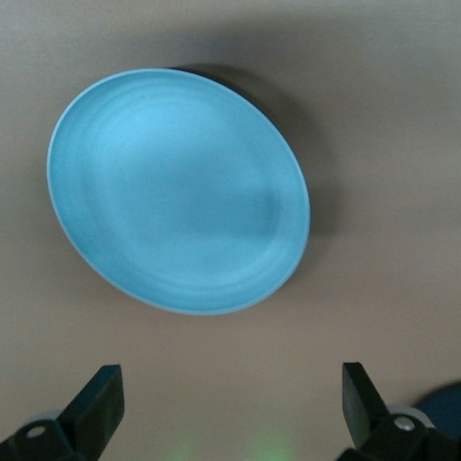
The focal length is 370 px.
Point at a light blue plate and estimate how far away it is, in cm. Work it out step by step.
Location: (177, 188)
Edge pixels: (81, 94), (276, 289)
Size in pixels = sqrt((276 - 81)**2 + (289 - 94)**2) = 276 px
Actual size ~ 20.7 cm
Depth = focal length * actual size / size in pixels = 370 * 20.7 / 276 = 27.8 cm
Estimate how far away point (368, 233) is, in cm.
29.3
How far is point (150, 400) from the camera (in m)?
0.447
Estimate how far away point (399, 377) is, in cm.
36.9
